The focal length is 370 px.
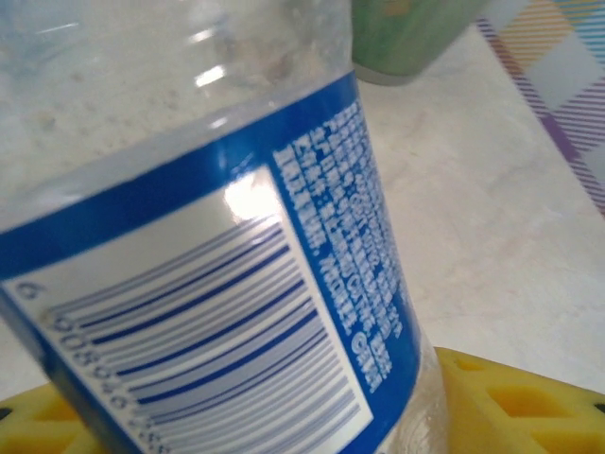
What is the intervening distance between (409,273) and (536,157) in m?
0.32

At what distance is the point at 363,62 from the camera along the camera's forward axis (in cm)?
41.5

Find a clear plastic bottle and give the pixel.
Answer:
(218, 237)

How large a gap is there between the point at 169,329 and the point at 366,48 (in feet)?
1.37

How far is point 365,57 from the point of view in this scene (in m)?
0.41

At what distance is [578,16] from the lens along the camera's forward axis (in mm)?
569

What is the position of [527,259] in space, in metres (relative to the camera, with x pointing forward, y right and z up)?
(0.422, 0.264, -0.036)

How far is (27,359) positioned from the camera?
0.700 feet

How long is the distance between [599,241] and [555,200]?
0.274 feet

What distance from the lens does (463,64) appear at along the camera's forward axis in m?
0.55

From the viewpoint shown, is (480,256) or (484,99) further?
(484,99)

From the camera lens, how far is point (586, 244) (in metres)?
0.48

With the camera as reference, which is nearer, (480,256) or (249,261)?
(249,261)

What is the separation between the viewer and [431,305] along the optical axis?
1.124 ft

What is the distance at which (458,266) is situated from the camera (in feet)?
1.23

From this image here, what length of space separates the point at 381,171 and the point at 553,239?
0.25 meters

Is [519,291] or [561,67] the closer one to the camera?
[519,291]

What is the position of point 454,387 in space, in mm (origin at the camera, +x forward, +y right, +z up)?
(72, 31, -31)
